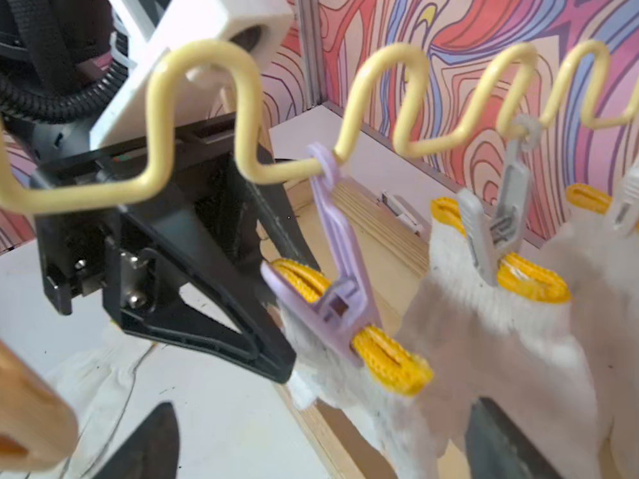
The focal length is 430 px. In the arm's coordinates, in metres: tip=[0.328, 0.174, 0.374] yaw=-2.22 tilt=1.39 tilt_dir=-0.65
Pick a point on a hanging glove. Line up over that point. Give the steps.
Hanging glove: pixel (389, 368)
Where the gripper would land: below the image
Gap right in the image ≈ 0.018 m
Gap up in the image ≈ 0.034 m
Image right, in the arm's axes = (cos(yaw), sin(yaw)) = (cos(-2.22), sin(-2.22)) = (-0.605, -0.797)
Image up, in the arm's axes = (-sin(yaw), cos(yaw)) = (0.797, -0.605)
Move = gap right * image right + gap up * image up = 0.018 * (-0.605, -0.797) + 0.034 * (0.797, -0.605) = (0.016, -0.035) m
New position = tip + move = (0.328, 0.174) + (0.016, -0.035) = (0.344, 0.139) m
Distance to move = sqrt(0.016^2 + (-0.035)^2) = 0.038 m
Lined up before moving (within 0.02 m)? 0.038 >= 0.02, so no
